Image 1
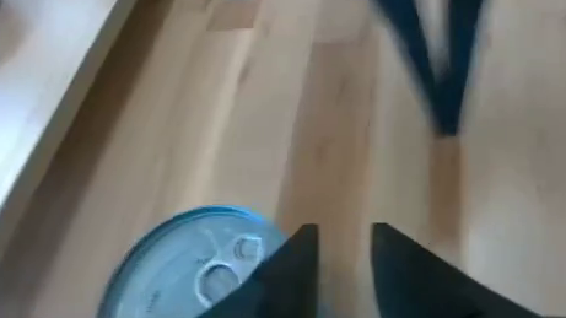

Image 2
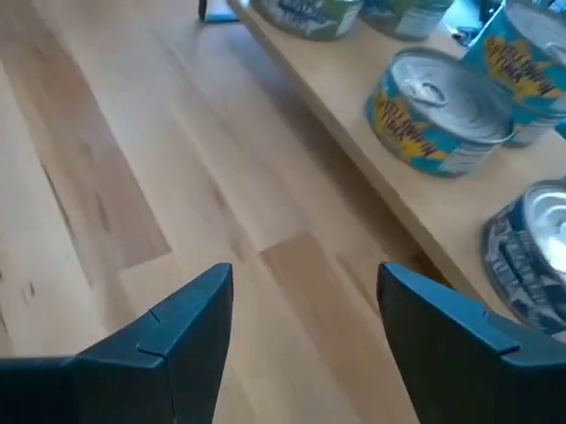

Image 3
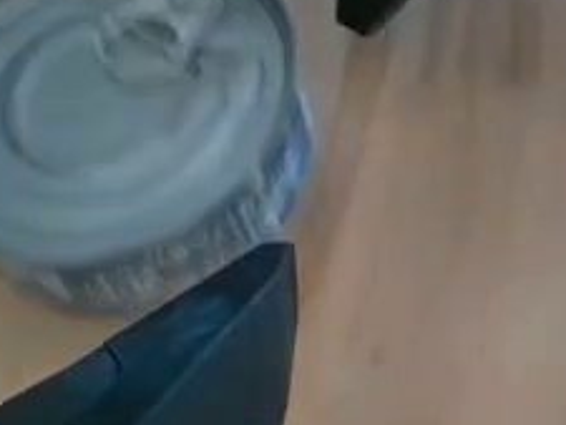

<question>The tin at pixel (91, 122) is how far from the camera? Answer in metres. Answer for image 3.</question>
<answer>~0.181 meters.</answer>
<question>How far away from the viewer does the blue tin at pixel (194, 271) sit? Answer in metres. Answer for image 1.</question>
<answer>~0.160 meters.</answer>
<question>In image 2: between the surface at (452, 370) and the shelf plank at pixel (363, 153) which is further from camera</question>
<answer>The shelf plank at pixel (363, 153).</answer>
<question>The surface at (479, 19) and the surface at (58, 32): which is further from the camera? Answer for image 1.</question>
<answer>The surface at (58, 32).</answer>
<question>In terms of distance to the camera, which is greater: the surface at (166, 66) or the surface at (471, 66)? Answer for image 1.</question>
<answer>The surface at (166, 66).</answer>
